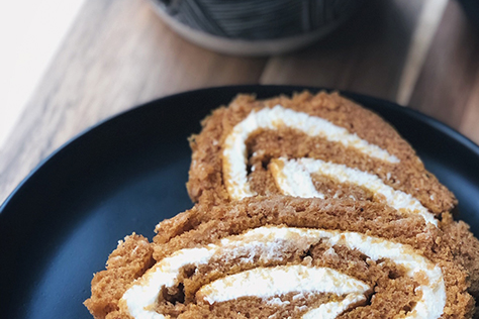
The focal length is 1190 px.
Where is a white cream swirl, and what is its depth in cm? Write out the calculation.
Position in the image: (290, 281)
Endpoints: (123, 296), (445, 290)
Apparent span = sqrt((445 - 123)^2 + (296 - 290)^2) = 322 px
Actual span: about 8.8 cm
Distance = focal length * actual span / apparent span = 1190 * 8.8 / 322 = 32.5 cm
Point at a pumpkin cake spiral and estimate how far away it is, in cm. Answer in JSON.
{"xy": [279, 314], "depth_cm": 32.3}
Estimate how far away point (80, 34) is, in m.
0.412
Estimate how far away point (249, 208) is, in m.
0.335
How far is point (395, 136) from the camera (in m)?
0.364
